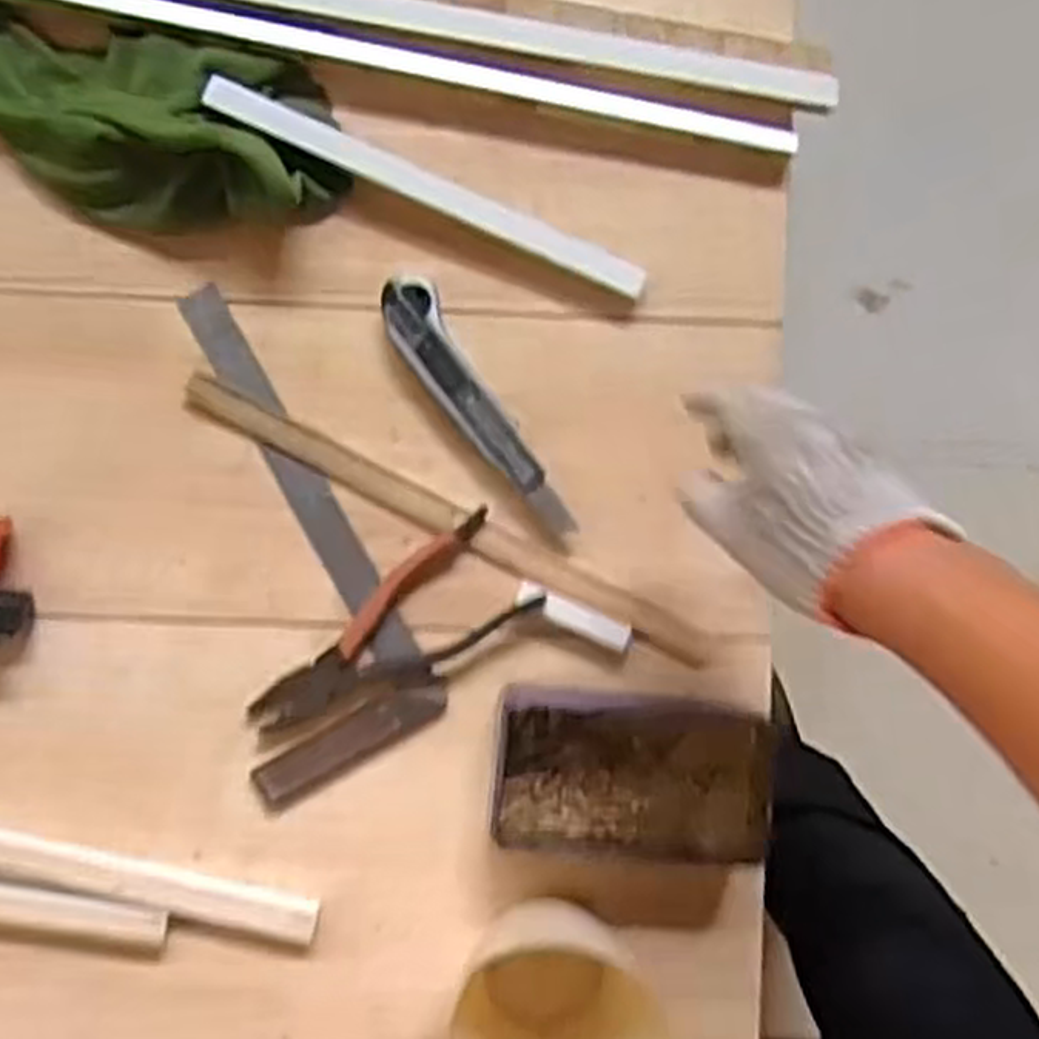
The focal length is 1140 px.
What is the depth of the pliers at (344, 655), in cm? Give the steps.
Edges: (246, 712), (486, 524)
Actual size across the view ≈ 19.0 cm
Apparent size = sqrt((486 - 246)^2 + (712 - 524)^2) = 305 px
Depth = focal length * actual size / apparent size = 1140 * 19.0 / 305 = 71.0 cm
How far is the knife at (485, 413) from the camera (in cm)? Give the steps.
Edges: (393, 277), (552, 536)
Actual size across the view ≈ 19.1 cm
Apparent size = sqrt((552 - 393)^2 + (536 - 277)^2) = 304 px
Depth = focal length * actual size / apparent size = 1140 * 19.1 / 304 = 71.6 cm
